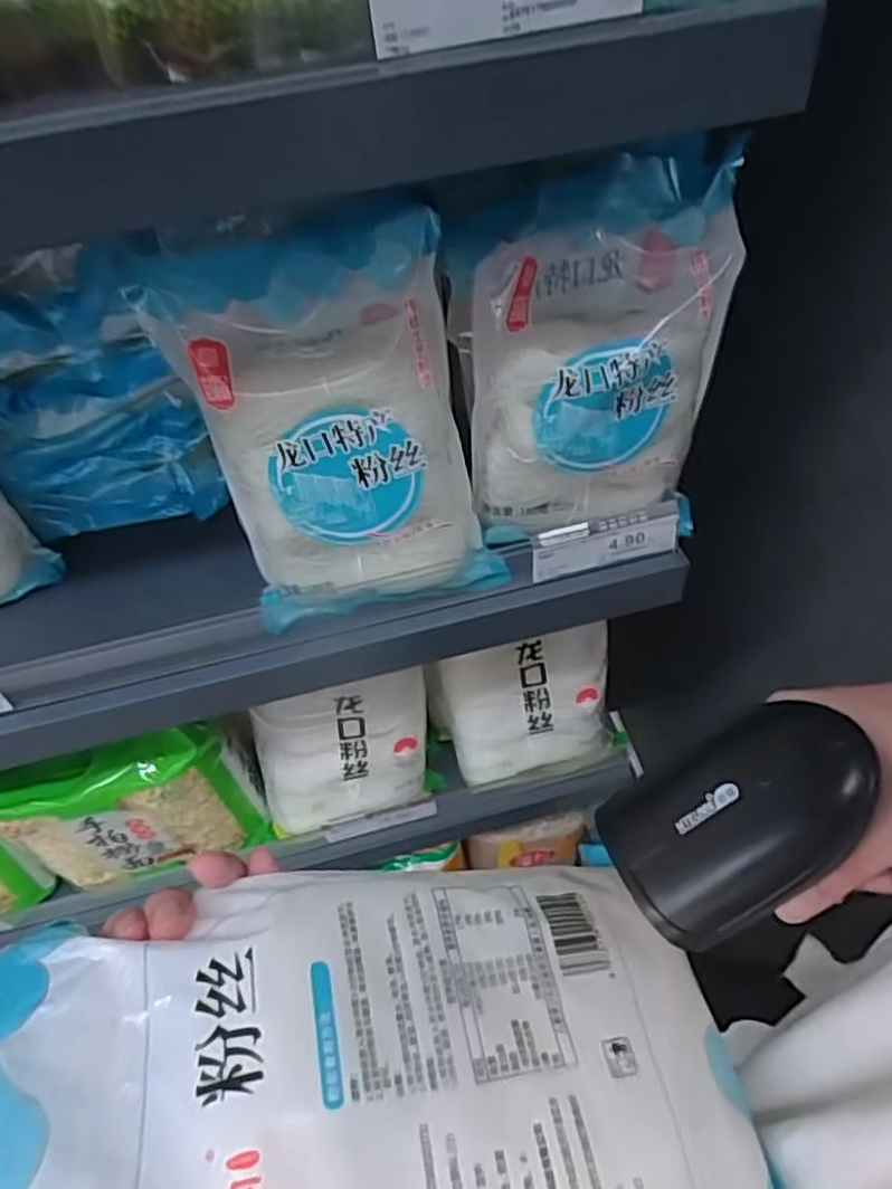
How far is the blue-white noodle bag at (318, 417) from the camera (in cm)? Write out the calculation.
Edges: (280, 235), (356, 605)
Physical size: about 21.5 cm
Size in the image = sqrt((356 - 280)^2 + (605 - 235)^2) = 378 px
Focal length: about 730 px
Depth = focal length * physical size / size in the image = 730 * 21.5 / 378 = 41.5 cm
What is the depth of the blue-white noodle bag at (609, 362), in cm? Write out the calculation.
Edges: (619, 153), (619, 517)
Physical size: about 21.2 cm
Size in the image = 517 - 153 = 364 px
Depth = focal length * physical size / size in the image = 730 * 21.2 / 364 = 42.5 cm
